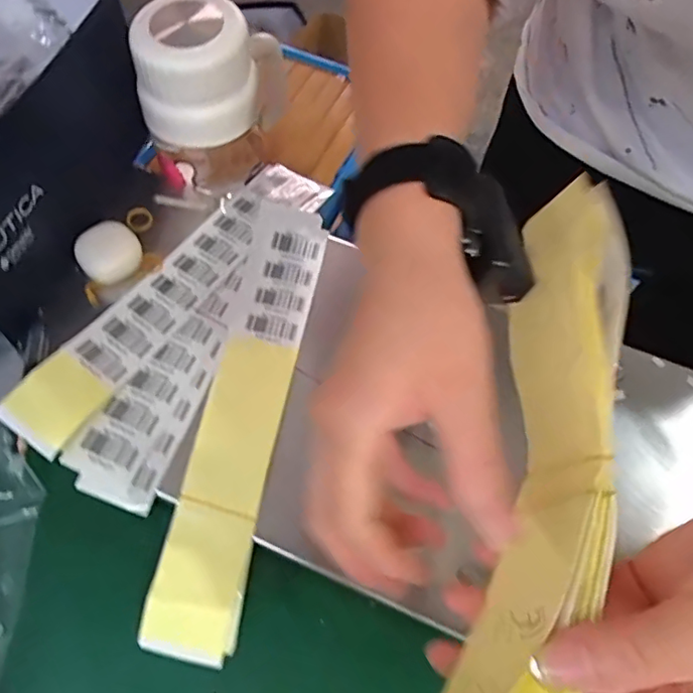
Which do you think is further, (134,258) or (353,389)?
(134,258)

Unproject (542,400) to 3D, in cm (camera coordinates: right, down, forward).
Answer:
(9.2, 2.5, 28.5)

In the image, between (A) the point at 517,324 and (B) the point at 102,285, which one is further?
(B) the point at 102,285

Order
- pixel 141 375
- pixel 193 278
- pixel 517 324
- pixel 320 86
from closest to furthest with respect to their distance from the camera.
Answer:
1. pixel 517 324
2. pixel 141 375
3. pixel 193 278
4. pixel 320 86

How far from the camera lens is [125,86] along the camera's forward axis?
17.66 inches

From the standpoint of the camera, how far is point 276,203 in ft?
1.584

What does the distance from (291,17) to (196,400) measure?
141.1cm

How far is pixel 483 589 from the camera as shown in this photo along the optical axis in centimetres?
26.0

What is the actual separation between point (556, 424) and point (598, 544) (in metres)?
0.058

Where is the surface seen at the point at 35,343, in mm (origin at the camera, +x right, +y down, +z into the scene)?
(-223, -2, 393)

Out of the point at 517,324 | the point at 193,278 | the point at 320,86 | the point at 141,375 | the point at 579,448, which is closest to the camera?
the point at 579,448

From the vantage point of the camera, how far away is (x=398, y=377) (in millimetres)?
231

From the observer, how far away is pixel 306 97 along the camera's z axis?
2.099 feet

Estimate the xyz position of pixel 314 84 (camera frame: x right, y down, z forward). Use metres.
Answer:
(-0.038, -0.305, 0.648)

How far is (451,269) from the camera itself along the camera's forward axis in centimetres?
24.8

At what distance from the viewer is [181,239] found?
0.454 meters

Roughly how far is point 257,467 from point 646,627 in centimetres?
23.4

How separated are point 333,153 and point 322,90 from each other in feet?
0.350

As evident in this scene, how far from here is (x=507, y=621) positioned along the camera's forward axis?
0.236 m

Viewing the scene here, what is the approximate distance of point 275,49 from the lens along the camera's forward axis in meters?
0.478

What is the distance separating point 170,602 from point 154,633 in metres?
0.019

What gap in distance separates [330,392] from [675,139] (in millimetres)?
329

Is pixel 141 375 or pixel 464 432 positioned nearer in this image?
pixel 464 432
